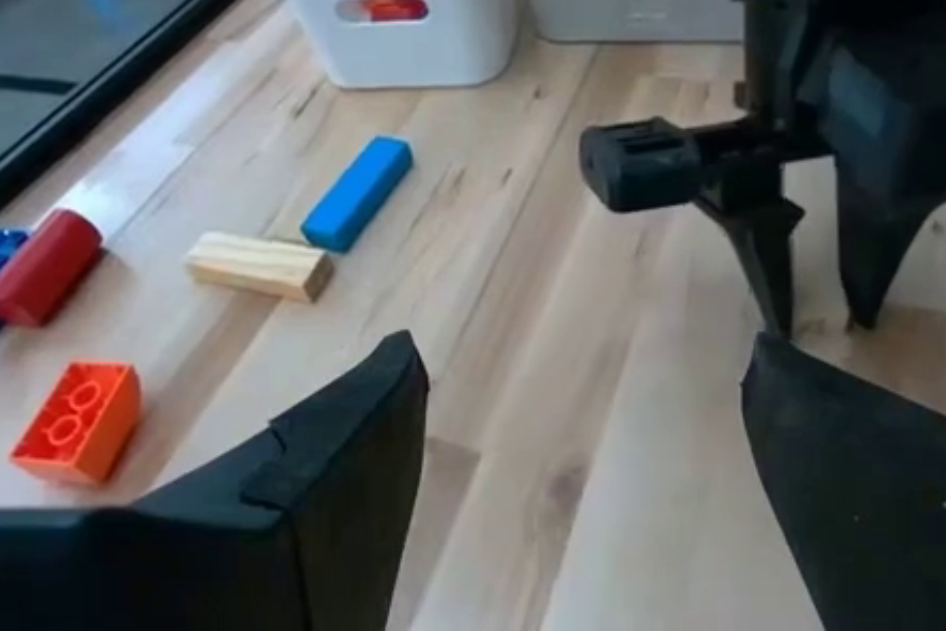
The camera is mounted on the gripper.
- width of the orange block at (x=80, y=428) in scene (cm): 4.0
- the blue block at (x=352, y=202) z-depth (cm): 37.0
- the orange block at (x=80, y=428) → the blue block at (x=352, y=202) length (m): 0.161
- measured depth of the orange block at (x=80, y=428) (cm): 29.0
